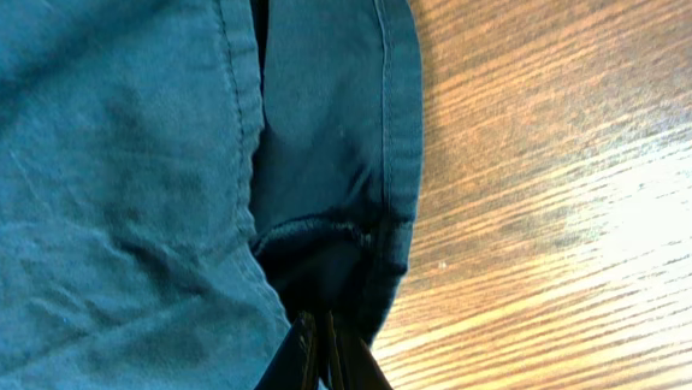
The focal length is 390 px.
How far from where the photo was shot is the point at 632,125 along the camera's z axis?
13.1 cm

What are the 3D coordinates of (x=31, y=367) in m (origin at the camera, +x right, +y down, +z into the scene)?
(-0.154, 0.085, 0.185)

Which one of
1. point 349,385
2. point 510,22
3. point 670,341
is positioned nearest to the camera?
point 349,385

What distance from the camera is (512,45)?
0.418ft

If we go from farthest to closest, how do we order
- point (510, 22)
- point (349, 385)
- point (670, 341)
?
point (670, 341) > point (510, 22) > point (349, 385)

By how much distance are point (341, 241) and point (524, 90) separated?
81 mm

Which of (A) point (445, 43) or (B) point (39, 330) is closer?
(A) point (445, 43)

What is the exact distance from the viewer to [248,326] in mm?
161

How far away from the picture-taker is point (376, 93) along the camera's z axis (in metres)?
0.131

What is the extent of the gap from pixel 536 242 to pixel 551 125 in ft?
0.141

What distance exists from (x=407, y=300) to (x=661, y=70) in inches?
4.57

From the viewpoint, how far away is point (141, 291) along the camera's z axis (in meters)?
0.163

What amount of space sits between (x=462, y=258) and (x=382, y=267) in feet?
0.105

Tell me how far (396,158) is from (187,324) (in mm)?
113

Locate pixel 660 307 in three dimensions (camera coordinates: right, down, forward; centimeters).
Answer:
(11.6, 4.2, 14.9)

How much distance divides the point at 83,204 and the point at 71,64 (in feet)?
0.183

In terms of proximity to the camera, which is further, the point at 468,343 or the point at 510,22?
the point at 468,343

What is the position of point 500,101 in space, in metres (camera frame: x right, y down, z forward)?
(0.052, -0.032, 0.133)

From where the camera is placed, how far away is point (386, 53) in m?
0.128

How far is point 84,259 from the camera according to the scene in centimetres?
16.4

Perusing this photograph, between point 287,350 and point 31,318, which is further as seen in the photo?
point 31,318

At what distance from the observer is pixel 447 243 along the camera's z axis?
0.493 ft

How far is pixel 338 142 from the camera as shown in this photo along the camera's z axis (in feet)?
0.448
